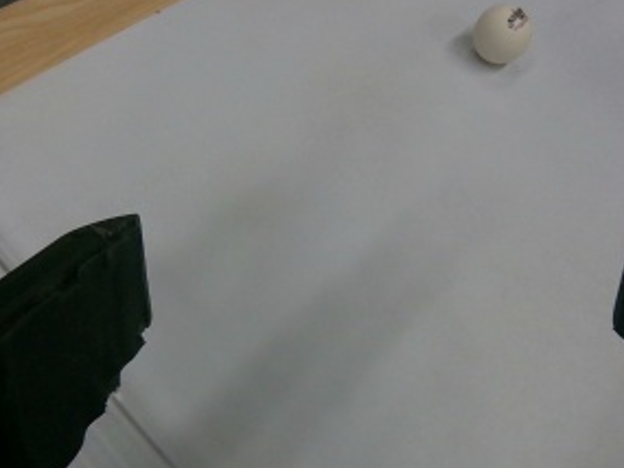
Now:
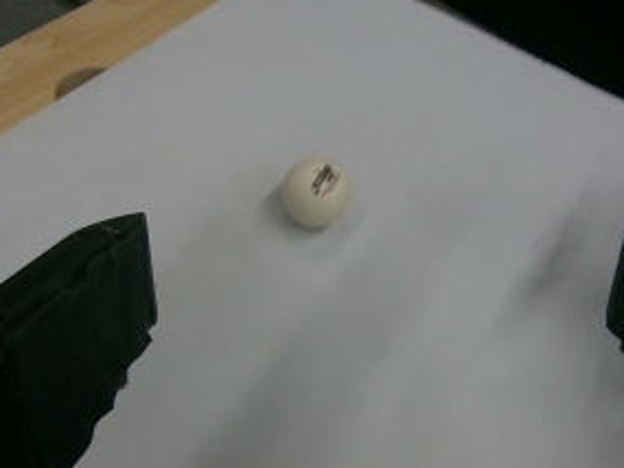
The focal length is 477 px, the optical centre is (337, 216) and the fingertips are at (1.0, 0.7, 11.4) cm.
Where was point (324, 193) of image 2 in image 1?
[516, 28]
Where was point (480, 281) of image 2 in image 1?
out of view
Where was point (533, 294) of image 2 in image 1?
out of view
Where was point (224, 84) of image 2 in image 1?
out of view
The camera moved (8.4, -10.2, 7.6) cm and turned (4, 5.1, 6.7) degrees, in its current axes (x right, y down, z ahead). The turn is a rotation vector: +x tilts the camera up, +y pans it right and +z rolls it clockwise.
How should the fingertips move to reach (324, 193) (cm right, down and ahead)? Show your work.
Match in image 1: (516, 28)
Lens distortion: small
Corrected for the turn = (516, 28) rotated by (-4, -5.1, -6.7) degrees = (445, 54)
Parallax in y = 54 - 193 = -139 px
Pixels from centre = 54 - 216 = -162 px
Depth = (focal length * move down - pixels from centre * move ahead) / parallax = (477 * (-10.2) - (-162) * 7.6) / (-139) = (-4865.4 - (-1231.2)) / (-139) = -3634.2 / (-139) = 26.1 cm
Right of the camera = (x - centre x) * depth / focal length = (324 - 337) * 26.1 / 477 = -0.7 cm
Down from the camera = (y - centre y) * depth / focal length = (193 - 216) * 26.1 / 477 = -1.3 cm
From the fingertips = (right, down, depth) - fingertips = (-0.7, -1.3, 26.1) - (1.0, 0.7, 11.4) = (-1.7, -2.0, 14.7) cm
Is that point where the fingertips would close? no
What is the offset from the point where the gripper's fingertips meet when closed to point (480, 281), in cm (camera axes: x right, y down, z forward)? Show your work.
Match in image 1: out of view, so can't triangulate
Depth: about 28.3 cm
Right of the camera = (x - centre x) * depth / focal length = (480 - 337) * 28.3 / 477 = 8.5 cm
Down from the camera = (y - centre y) * depth / focal length = (281 - 216) * 28.3 / 477 = 3.9 cm
From the fingertips = (right, down, depth) - fingertips = (8.5, 3.9, 28.3) - (1.0, 0.7, 11.4) = (7.5, 3.2, 16.9) cm
Is that point where the fingertips would close? no
